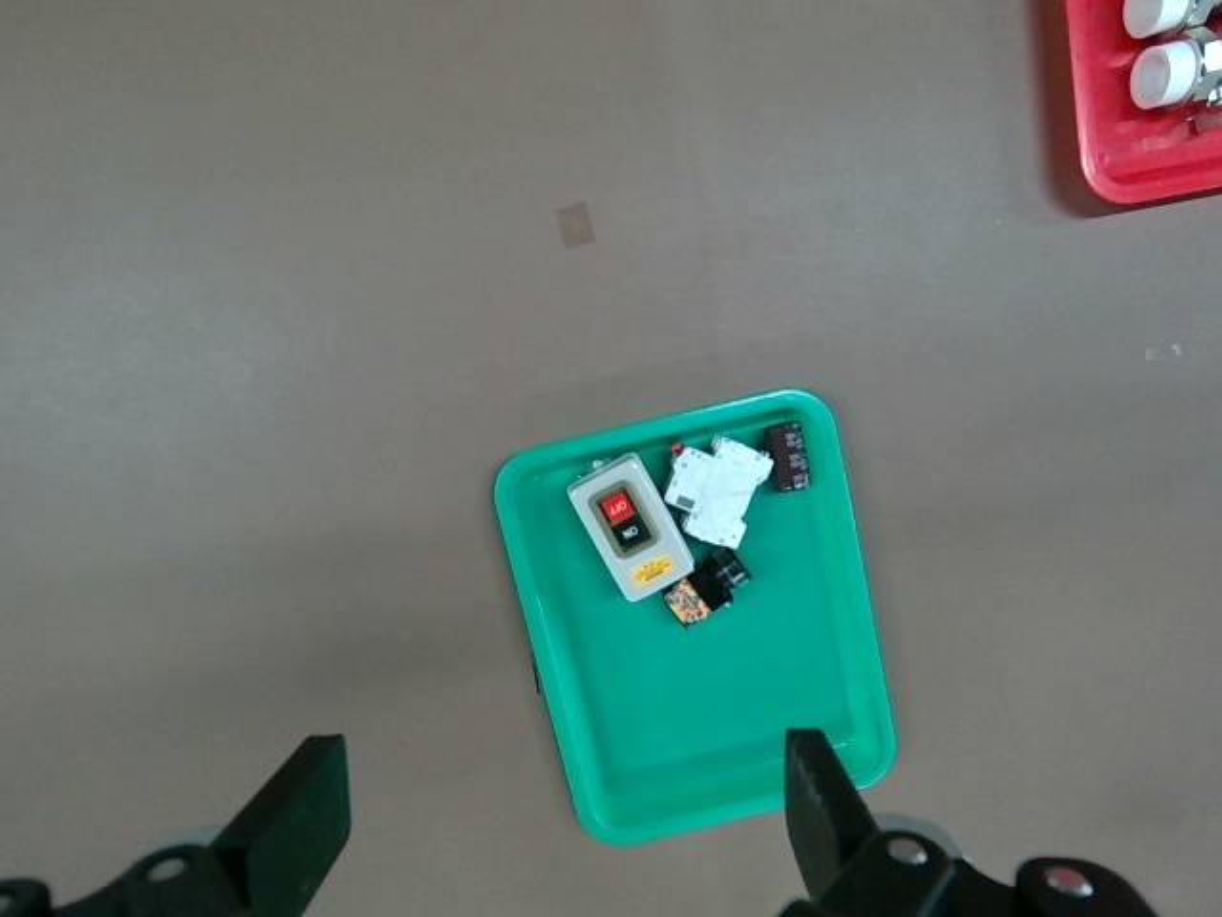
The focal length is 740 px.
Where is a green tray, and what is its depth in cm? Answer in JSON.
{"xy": [673, 717], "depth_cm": 60.5}
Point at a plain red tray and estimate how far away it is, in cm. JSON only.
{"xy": [1142, 157], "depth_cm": 55.5}
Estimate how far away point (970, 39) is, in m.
0.53
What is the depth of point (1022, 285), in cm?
56.1
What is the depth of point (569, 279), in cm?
55.1
